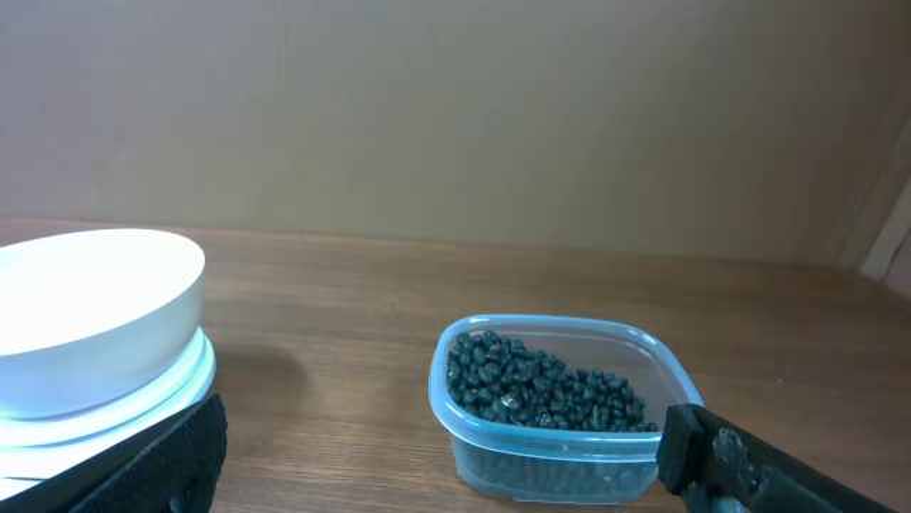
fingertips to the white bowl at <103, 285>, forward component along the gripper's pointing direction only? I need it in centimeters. 25.1 centimeters
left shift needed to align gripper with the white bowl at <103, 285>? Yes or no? yes
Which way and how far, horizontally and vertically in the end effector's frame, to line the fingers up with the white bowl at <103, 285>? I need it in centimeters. 28.2 centimeters to the left / 10.4 centimeters down
